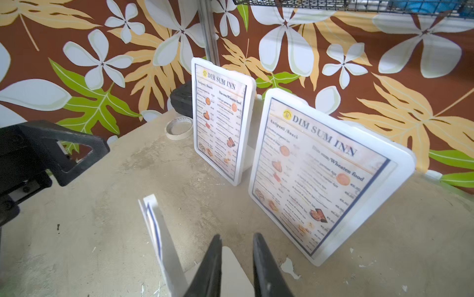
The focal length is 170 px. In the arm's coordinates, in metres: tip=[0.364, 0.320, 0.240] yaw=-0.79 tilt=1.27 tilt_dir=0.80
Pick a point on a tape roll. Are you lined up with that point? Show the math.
Tape roll: at (178, 136)
Going straight down, the gripper lands: below the image
Error right in the image: about -0.189 m
Error up in the image: about 0.343 m
Image right, in the arm's axes = (cos(yaw), sin(yaw)) = (cos(-0.79), sin(-0.79)) = (0.704, -0.710)
Image up, in the arm's axes = (-sin(yaw), cos(yaw)) = (0.710, 0.704)
Move = error right * image right + error up * image up = -0.189 * (0.704, -0.710) + 0.343 * (0.710, 0.704) = (0.110, 0.376) m
New position = tip + move = (0.364, 0.320) + (0.110, 0.376) = (0.474, 0.696) m
Distance to move = sqrt(0.110^2 + 0.376^2) = 0.392 m
Lined up (within 0.02 m)? 0.392 >= 0.02, so no
